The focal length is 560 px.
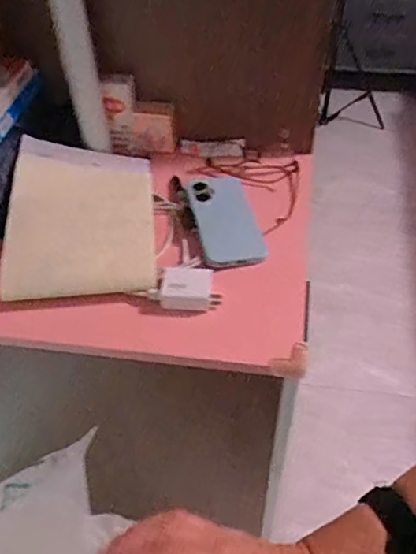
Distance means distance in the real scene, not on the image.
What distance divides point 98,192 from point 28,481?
39.4 centimetres

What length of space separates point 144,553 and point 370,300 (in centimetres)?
142.5

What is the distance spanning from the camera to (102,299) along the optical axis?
67.7cm

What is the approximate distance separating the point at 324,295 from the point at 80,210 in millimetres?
1093

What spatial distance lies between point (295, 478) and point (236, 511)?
20.19 inches

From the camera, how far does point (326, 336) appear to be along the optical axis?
1.64m

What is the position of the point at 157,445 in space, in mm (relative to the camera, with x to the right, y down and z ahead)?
(-76, 255, 841)

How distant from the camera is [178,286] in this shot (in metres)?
0.65

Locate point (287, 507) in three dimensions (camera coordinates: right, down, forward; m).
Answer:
(0.191, 0.551, 1.323)

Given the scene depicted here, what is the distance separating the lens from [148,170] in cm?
81.9

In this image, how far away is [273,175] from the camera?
2.667ft

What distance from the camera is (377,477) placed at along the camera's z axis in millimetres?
1370

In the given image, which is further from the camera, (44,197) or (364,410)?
(364,410)

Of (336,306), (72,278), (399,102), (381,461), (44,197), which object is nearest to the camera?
(72,278)

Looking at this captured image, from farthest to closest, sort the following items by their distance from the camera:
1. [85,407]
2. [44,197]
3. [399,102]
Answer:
[399,102] > [85,407] > [44,197]

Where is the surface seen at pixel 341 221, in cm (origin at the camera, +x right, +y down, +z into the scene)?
(44.2, -18.5, 185.1)

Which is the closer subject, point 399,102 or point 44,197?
point 44,197

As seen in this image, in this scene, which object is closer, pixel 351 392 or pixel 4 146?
pixel 4 146

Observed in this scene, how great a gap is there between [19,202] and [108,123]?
0.18 metres

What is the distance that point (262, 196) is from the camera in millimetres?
798

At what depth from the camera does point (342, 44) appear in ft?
6.62

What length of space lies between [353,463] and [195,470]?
67.6 cm

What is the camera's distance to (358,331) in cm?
164.8
